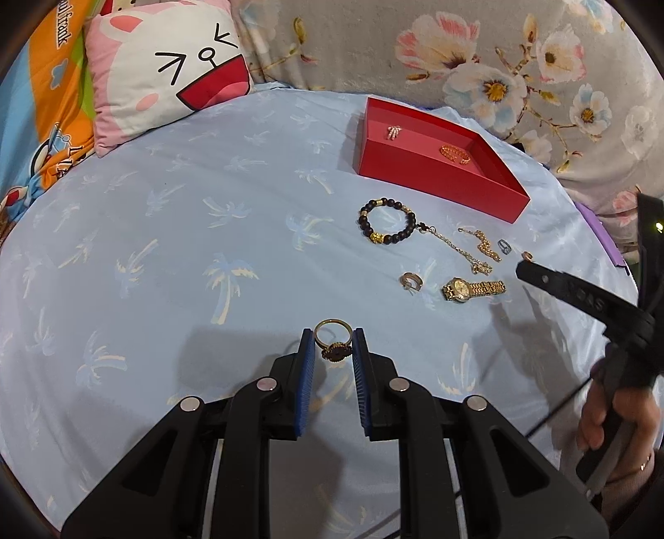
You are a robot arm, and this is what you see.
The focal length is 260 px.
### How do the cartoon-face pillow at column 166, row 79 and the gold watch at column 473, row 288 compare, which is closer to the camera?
The gold watch.

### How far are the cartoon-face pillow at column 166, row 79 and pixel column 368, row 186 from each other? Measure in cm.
40.1cm.

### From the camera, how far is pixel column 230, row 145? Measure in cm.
29.7cm.

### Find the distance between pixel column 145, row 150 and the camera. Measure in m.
0.276m.

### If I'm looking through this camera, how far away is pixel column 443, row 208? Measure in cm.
27.9cm.

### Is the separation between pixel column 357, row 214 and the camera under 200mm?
No.

